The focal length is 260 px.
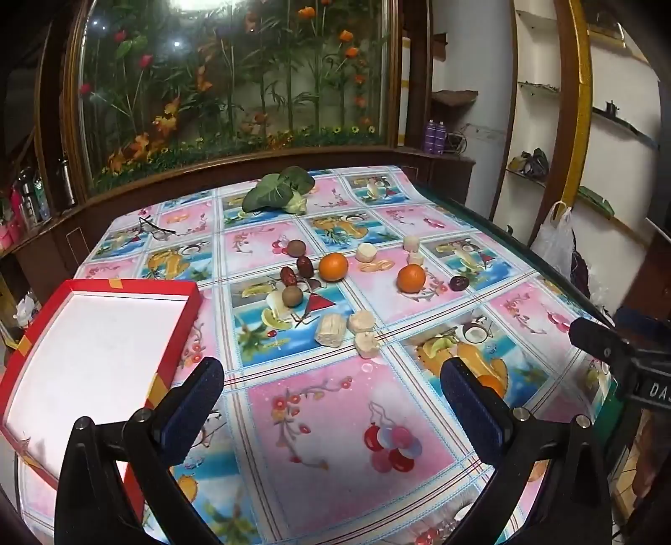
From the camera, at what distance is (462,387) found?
8.1 cm

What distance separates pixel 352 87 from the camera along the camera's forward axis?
0.791 meters

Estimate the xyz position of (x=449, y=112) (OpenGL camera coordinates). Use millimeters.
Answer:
(675, 986, -1144)

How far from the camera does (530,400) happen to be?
132 millimetres

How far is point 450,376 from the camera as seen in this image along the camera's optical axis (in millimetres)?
91

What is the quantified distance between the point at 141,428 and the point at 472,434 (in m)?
0.107

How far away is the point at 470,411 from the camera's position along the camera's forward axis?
0.072 metres

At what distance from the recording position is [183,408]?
6.8cm

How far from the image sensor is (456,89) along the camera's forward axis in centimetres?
104.2

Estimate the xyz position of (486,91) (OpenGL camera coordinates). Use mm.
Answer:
(896, 1122, -988)

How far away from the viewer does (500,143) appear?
1116 millimetres

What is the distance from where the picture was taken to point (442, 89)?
1.067m

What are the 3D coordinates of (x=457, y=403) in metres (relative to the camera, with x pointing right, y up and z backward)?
(0.048, -0.045, -0.082)
